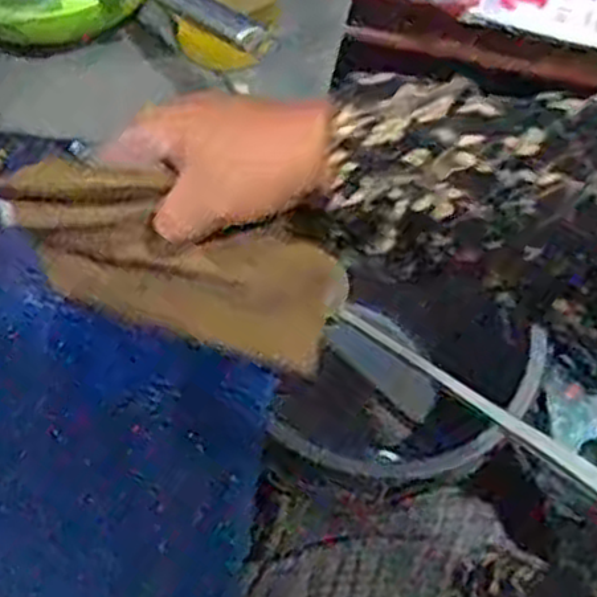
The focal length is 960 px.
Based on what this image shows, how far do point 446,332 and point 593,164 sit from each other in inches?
4.05

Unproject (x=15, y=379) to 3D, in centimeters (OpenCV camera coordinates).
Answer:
(-16.8, 4.8, 56.0)

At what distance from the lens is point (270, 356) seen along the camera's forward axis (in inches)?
20.73

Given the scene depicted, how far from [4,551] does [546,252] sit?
330 mm

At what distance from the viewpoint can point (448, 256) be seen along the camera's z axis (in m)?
0.427

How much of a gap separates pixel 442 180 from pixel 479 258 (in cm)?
3.9

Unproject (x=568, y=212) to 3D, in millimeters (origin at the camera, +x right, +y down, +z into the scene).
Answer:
(102, -34, 386)

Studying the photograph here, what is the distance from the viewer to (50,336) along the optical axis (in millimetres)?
568

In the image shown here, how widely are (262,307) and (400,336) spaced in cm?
7.9

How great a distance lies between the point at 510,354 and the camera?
436mm

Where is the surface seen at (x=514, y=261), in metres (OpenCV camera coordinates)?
(0.087, -0.016, 0.412)

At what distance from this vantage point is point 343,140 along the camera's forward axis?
16.16 inches

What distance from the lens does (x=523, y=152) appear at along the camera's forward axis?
0.393 meters

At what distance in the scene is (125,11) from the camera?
0.622m

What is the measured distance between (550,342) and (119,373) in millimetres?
249

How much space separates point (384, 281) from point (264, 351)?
100 millimetres

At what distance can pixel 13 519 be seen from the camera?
0.534 metres

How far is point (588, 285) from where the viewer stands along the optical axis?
0.400 meters
